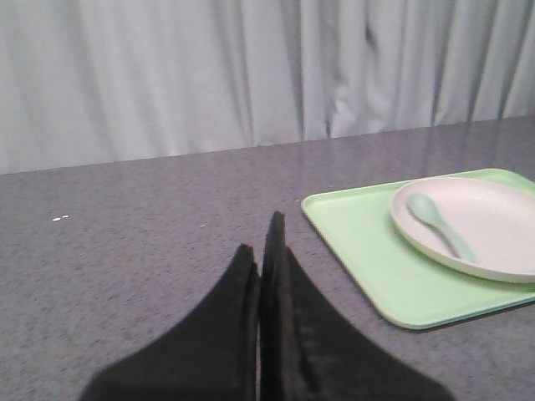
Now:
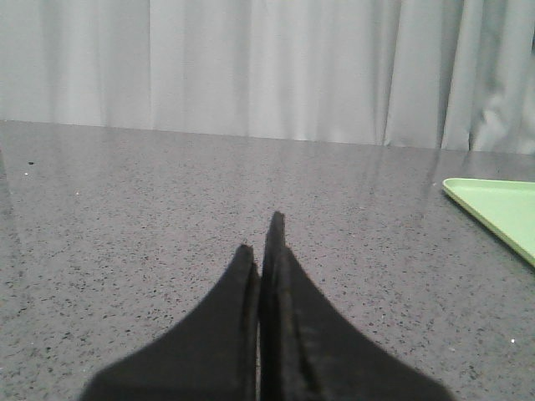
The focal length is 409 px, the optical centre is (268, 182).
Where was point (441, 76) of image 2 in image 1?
[293, 76]
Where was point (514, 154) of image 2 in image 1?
[364, 133]
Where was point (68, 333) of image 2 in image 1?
out of view
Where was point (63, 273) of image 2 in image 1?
out of view
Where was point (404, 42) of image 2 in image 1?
[253, 50]
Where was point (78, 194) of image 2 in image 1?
out of view
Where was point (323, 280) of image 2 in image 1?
hidden
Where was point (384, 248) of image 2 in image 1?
hidden
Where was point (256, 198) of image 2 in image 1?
[129, 265]
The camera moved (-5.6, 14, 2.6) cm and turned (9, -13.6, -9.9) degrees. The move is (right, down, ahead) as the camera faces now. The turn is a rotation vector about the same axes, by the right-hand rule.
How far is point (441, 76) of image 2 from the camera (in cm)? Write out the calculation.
Match in image 1: (293, 76)
Lens distortion: small
With the camera's turn undone = (293, 76) rotated by (-9, 13.6, 9.9) degrees = (404, 153)
Disparity in y = 153 - 76 = 77 px
Pixels from centre = 153 - 182 = -29 px
Depth = (focal length · move down - pixels from centre · move ahead) / disparity = (409 · 14 - (-29) · 2.6) / 77 = (5726 - (-75.4)) / 77 = 5801.4 / 77 = 75.3 cm
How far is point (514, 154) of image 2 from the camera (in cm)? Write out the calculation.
Match in image 1: (364, 133)
Lens distortion: small
With the camera's turn undone = (364, 133) rotated by (-9, 13.6, 9.9) degrees = (476, 224)
Disparity in y = 224 - 154 = 70 px
Pixels from centre = 224 - 182 = 42 px
Depth = (focal length · move down - pixels from centre · move ahead) / disparity = (409 · 14 - 42 · 2.6) / 70 = (5726 - 109.2) / 70 = 5616.8 / 70 = 80.2 cm
